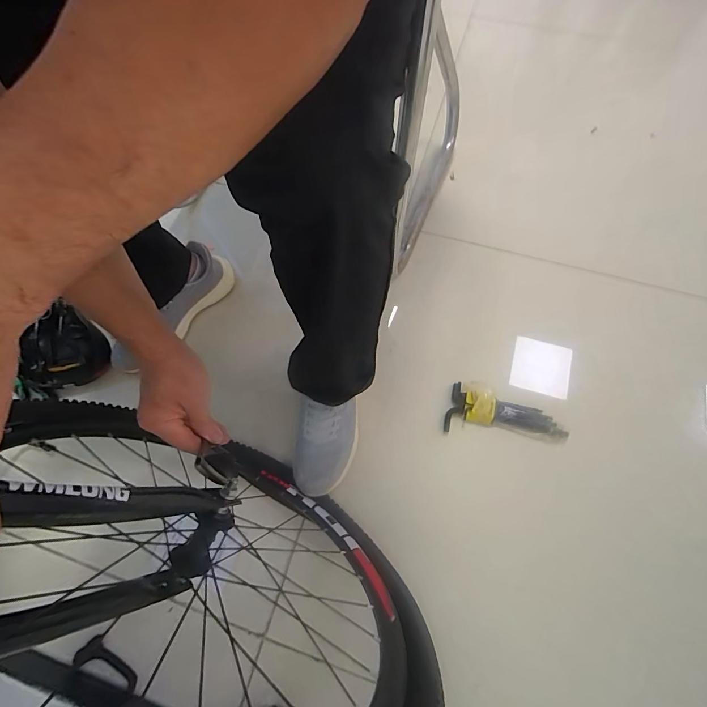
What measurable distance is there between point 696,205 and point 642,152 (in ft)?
1.61

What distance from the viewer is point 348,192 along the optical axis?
23.0 centimetres

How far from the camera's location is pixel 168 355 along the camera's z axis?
0.36m

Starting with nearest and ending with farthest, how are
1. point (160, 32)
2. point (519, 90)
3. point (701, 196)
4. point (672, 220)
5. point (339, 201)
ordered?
point (160, 32), point (339, 201), point (701, 196), point (672, 220), point (519, 90)

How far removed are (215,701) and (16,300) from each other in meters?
0.65

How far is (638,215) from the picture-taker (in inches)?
56.95

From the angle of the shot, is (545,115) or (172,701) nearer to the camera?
(172,701)

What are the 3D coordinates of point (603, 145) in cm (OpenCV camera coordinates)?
(121.4, -101.3, 172.5)

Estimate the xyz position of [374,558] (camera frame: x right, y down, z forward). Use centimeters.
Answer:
(2.8, 28.1, 48.7)

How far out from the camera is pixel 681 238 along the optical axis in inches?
47.15

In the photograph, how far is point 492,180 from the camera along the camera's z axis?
87.48 inches

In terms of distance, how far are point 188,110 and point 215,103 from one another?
1.2 cm

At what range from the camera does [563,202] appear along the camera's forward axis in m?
1.93

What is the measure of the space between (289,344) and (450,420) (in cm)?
34.8

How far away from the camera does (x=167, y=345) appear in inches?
14.39

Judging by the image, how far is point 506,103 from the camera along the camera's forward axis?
2.00 meters

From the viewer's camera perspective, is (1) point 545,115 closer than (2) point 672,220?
No

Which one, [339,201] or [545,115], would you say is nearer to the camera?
[339,201]

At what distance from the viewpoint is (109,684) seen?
1.692 feet

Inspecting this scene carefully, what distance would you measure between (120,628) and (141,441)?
30.6 cm

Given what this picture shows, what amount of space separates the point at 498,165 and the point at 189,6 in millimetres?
2430

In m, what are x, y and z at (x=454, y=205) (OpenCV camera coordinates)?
(0.686, -1.010, 2.417)

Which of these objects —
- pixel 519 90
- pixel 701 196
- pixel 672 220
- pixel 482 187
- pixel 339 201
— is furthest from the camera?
pixel 482 187
